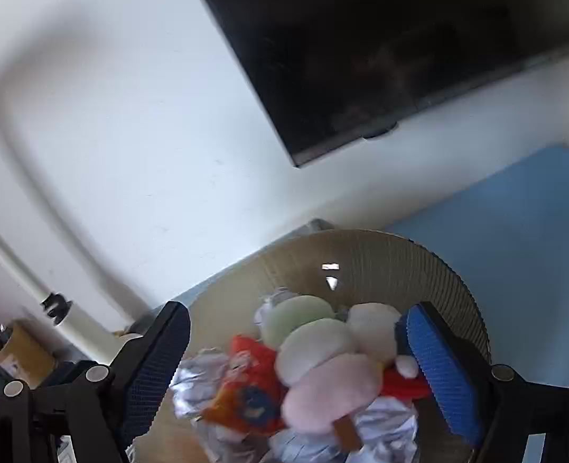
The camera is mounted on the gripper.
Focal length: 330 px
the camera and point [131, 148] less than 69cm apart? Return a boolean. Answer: true
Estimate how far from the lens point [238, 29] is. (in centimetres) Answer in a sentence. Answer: Along the camera's viewing axis, point [238, 29] is 15.1cm out.
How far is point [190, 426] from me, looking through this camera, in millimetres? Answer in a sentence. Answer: Point [190, 426] lies at roughly 227mm from the camera.
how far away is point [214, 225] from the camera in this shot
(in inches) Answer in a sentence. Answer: Point [214, 225] is at a depth of 13.1in.
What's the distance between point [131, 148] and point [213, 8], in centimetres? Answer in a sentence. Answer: Measured point to point, point [131, 148] and point [213, 8] are 17.7cm apart.
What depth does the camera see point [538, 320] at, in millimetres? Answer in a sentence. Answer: The estimated depth of point [538, 320] from the camera is 187mm.
